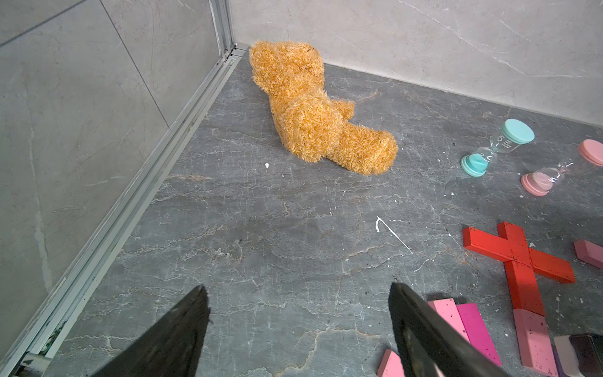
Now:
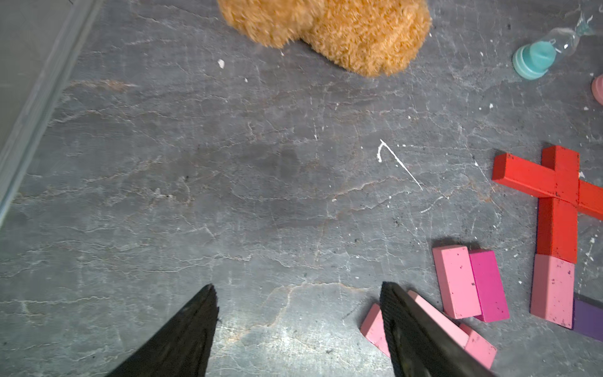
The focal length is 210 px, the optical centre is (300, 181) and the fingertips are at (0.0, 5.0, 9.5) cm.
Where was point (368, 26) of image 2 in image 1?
[361, 148]
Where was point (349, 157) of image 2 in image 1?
[355, 228]
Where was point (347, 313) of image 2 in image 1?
[365, 358]
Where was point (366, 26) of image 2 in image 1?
[360, 148]
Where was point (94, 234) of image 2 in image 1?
[169, 282]
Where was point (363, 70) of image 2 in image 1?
[360, 171]
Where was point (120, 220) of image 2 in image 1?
[190, 271]
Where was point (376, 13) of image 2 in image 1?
[365, 142]
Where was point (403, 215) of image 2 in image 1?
[401, 274]
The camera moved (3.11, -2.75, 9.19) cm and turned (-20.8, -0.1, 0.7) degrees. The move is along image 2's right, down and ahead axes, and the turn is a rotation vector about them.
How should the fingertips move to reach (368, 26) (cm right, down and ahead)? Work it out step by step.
In image 1: (361, 148)
Lens distortion: small, but non-square pixels can throw off triangulation
Depth ≈ 18.2 cm
Right of the camera ≈ 5.9 cm
Down from the camera ≈ -12.6 cm
From the fingertips = (right, down, depth) - fingertips = (5.9, -12.6, 18.2) - (0.0, 5.0, 9.5) = (5.9, -17.6, 8.7) cm
Between the fingers? no
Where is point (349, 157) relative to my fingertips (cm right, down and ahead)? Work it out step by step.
In image 1: (355, 228)
Lens distortion: small
With the camera's turn undone = (355, 228) rotated by (20.8, 0.1, -0.7) degrees = (355, 150)
Shift in y = 150 - 157 = -7 px, too small to triangulate
Depth ≈ 23.1 cm
Right of the camera ≈ 5.4 cm
Down from the camera ≈ -2.4 cm
From the fingertips = (right, down, depth) - fingertips = (5.4, -2.4, 23.1) - (0.0, 5.0, 9.5) = (5.4, -7.4, 13.6) cm
Between the fingers? no
